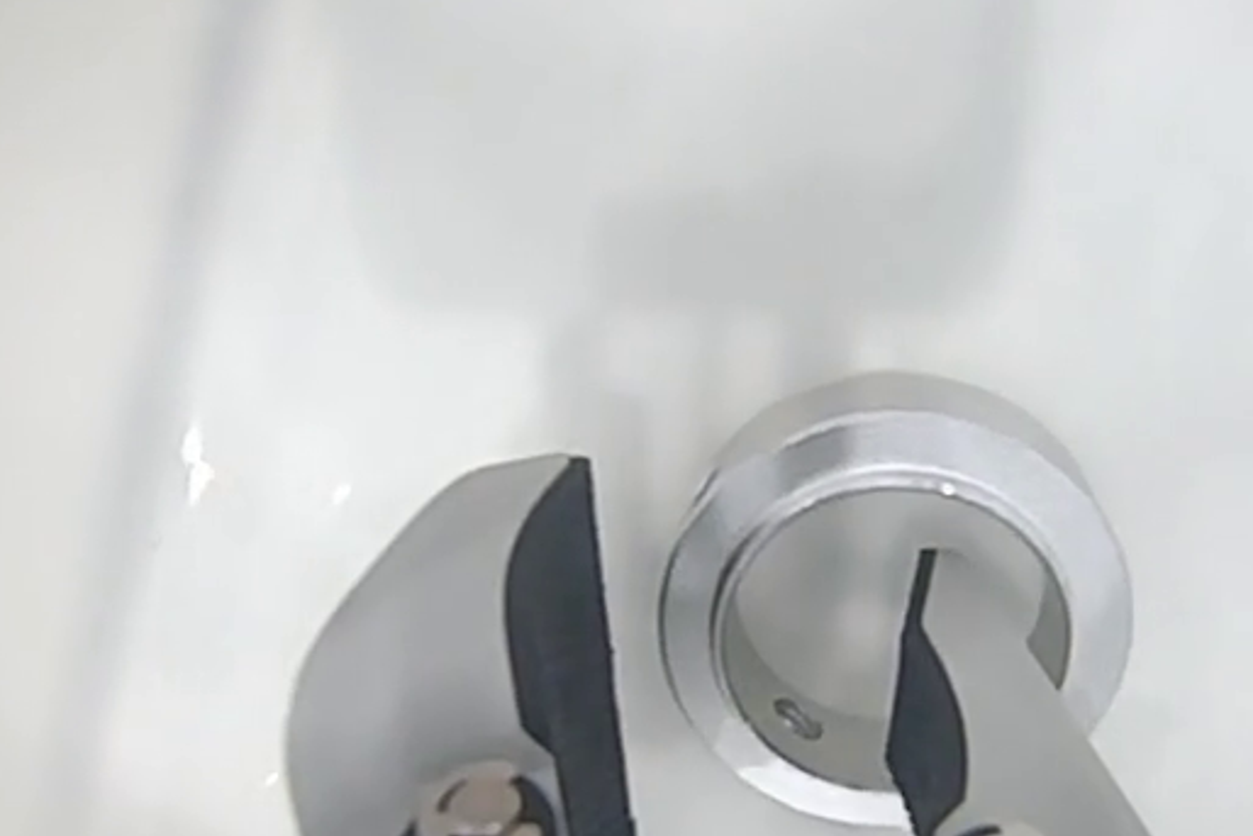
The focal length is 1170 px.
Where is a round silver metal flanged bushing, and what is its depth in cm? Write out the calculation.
Position in the image: (791, 576)
Edge pixels: (678, 696), (1086, 487)
Apparent span = √((1086 - 678)² + (696 - 487)²) = 458 px
Physical span ≈ 5.1 cm
Depth = focal length × physical span / apparent span = 1170 × 5.1 / 458 = 13.0 cm
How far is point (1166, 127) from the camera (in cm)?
11.5
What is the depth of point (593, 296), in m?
0.126
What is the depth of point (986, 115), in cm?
11.6
